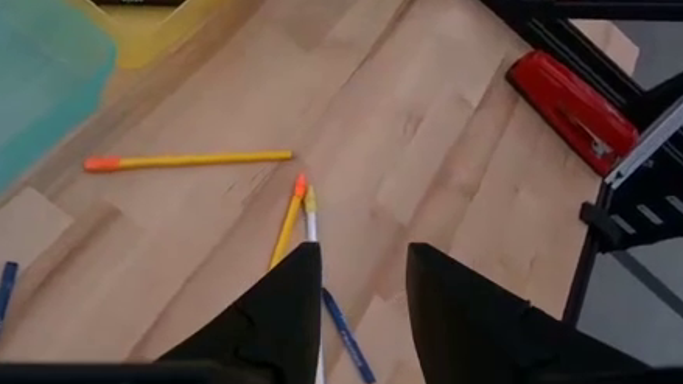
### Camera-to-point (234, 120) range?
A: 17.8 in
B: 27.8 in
A

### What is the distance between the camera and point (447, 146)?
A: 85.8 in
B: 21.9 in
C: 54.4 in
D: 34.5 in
B

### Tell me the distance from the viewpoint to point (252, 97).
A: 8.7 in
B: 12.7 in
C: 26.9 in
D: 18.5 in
D

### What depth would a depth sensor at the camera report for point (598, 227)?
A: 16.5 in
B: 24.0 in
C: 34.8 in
B

